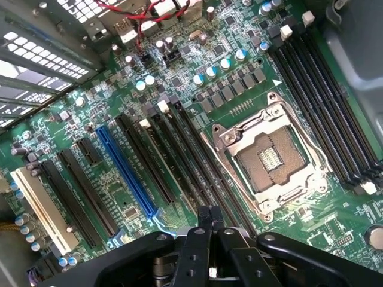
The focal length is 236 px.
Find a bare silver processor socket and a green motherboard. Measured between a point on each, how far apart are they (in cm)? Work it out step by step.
Bare silver processor socket: pixel (269, 162), depth ~ 20.9 cm
Green motherboard: pixel (198, 89), depth ~ 20.7 cm
Difference across the image ~ 9.0 cm
Depth difference = 20.9 - 20.7 = 0.2 cm
Distance = sqrt(difference across the image**2 + depth difference**2) = sqrt(9.0**2 + 0.2**2) = 9.0 cm
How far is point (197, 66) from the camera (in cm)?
20.5
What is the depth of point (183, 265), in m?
0.080
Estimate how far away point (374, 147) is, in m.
0.207
